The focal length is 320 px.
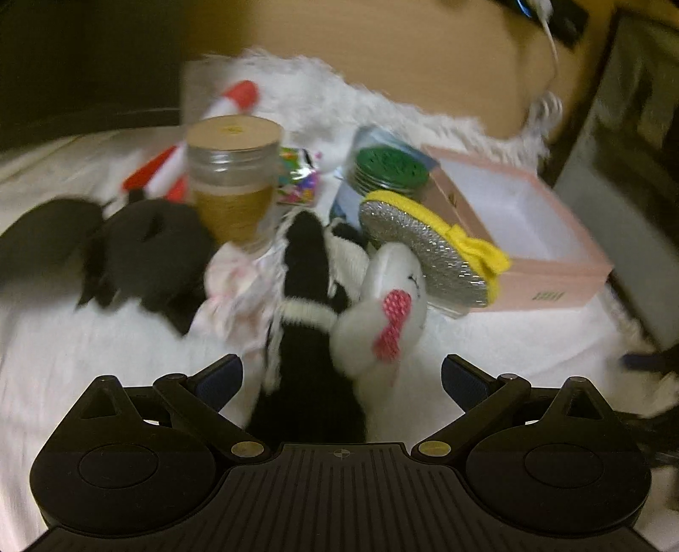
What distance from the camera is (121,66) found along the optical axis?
181mm

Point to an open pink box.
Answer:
[547, 271]

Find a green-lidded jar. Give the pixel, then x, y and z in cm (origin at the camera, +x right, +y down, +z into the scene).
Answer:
(390, 170), at (3.4, -8.5, 23.4)

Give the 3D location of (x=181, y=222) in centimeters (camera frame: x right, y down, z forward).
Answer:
(-10.2, -3.7, 17.8)

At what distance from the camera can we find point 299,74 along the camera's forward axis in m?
0.304

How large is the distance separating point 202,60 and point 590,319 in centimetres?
54.3

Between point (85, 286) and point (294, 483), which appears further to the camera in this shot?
point (85, 286)

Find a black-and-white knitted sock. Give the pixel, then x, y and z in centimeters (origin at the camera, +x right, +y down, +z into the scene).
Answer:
(304,340), at (-1.7, 2.5, 13.2)

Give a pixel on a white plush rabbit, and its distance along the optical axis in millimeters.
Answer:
(381, 314), 149 millimeters

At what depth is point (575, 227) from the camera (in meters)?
0.327

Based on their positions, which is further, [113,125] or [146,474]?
[113,125]

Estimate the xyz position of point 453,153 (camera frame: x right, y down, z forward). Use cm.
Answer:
(13.4, -16.0, 36.0)

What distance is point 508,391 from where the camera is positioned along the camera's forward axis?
81 mm

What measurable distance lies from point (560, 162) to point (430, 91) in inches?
9.84

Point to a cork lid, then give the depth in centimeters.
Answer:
(235,133), 18.0 centimeters

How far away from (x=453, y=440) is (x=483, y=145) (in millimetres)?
470

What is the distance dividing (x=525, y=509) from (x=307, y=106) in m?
0.373

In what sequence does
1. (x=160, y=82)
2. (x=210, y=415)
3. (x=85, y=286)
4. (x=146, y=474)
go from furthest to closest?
(x=160, y=82), (x=85, y=286), (x=210, y=415), (x=146, y=474)

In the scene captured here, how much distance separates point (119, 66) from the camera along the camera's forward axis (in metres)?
0.179

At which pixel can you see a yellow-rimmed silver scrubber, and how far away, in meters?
(427, 250), 0.167 meters

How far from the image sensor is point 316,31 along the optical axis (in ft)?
0.986

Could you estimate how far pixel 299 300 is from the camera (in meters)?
0.136

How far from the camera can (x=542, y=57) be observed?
1.121 feet
